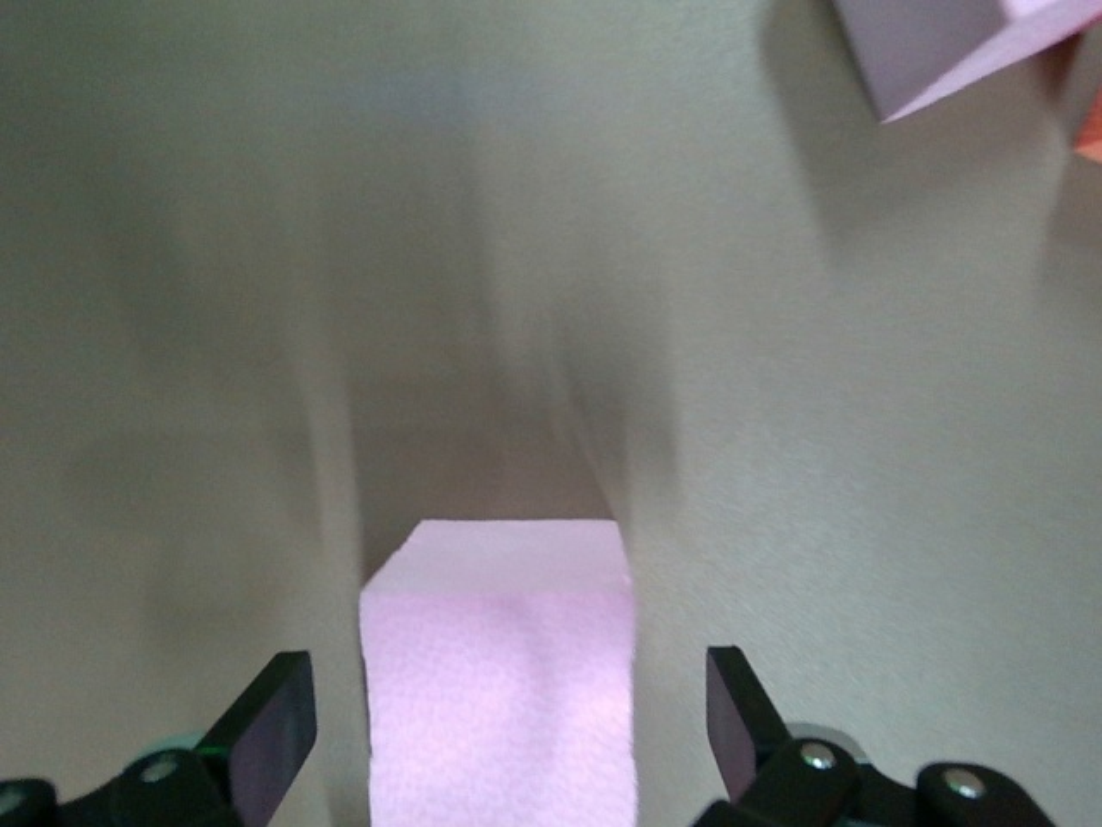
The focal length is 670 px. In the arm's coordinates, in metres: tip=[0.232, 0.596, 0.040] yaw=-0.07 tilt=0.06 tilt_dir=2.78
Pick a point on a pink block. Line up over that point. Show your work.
Pink block: at (500, 624)
Where the gripper would land: (511, 658)
Error right in the image ≈ 0.001 m
Error up in the image ≈ 0.018 m
Image right, in the arm's axes = (cos(yaw), sin(yaw)) = (cos(-0.07), sin(-0.07)) = (0.998, -0.070)
Image up, in the arm's axes = (-sin(yaw), cos(yaw)) = (0.070, 0.998)
Move = error right × image right + error up × image up = 0.001 × (0.998, -0.070) + 0.018 × (0.070, 0.998) = (0.002, 0.018) m
Goal = tip + move = (0.232, 0.596) + (0.002, 0.018) = (0.234, 0.614) m
Length of the move = √(0.002² + 0.018²) = 0.018 m
Already lined up (within 0.02 m)? 0.018 < 0.02, so yes
